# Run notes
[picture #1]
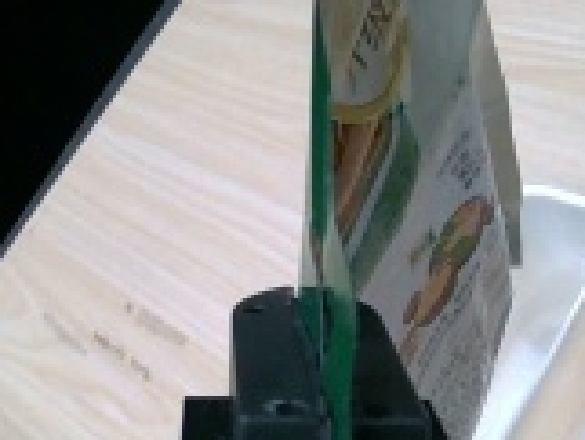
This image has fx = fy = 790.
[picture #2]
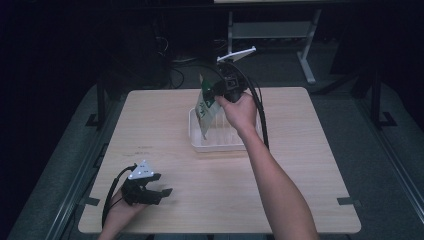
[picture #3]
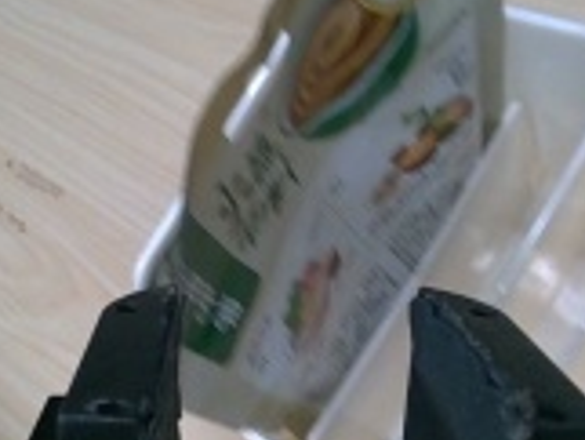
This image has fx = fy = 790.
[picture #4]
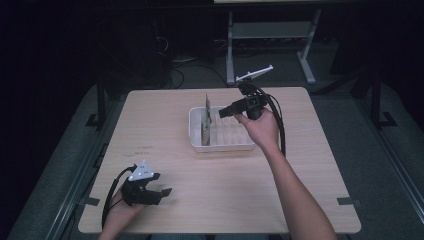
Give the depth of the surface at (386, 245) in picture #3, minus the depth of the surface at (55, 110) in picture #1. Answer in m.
-0.392 m
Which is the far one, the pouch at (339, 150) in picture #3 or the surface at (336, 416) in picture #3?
The surface at (336, 416) in picture #3
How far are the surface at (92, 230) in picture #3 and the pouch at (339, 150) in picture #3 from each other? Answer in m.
Around 0.220 m
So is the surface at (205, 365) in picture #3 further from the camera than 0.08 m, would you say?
Yes
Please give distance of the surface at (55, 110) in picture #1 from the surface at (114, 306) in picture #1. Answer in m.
Around 0.239 m
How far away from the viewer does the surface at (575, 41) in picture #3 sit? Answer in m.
Around 0.224 m
